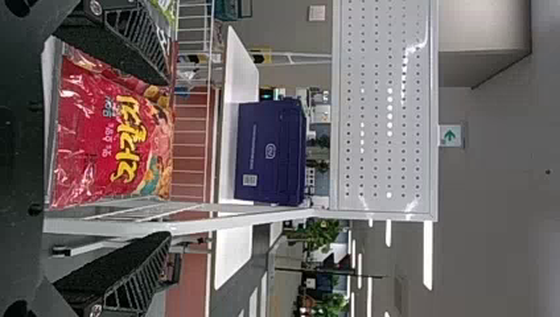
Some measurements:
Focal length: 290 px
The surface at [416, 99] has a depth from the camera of 0.53 meters.
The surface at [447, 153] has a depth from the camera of 3.05 meters.
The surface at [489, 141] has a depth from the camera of 2.47 meters.
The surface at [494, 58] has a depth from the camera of 2.18 meters.
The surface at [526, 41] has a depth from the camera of 2.03 meters.
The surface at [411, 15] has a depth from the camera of 0.55 meters.
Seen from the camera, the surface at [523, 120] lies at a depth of 2.11 meters.
